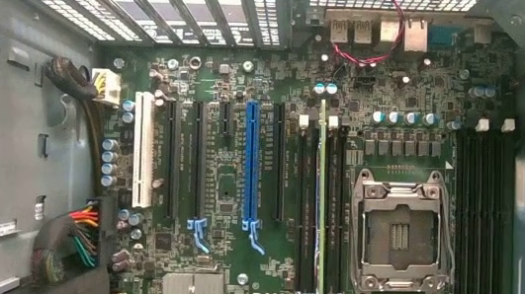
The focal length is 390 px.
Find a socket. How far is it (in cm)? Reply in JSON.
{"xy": [399, 234], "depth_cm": 30.1}
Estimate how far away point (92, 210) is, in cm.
27.4
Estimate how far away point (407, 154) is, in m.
0.303
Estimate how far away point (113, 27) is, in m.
0.263
